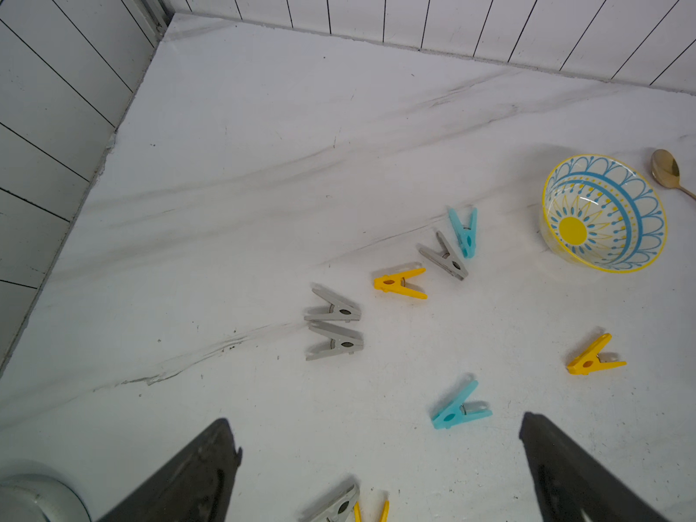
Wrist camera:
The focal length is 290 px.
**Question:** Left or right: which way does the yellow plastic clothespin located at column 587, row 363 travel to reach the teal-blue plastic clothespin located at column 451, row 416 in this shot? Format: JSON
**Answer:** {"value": "left"}

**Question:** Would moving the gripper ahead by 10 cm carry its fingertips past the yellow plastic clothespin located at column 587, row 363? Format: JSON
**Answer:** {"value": false}

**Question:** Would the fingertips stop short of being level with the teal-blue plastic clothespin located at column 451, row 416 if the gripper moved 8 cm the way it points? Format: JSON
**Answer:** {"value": true}

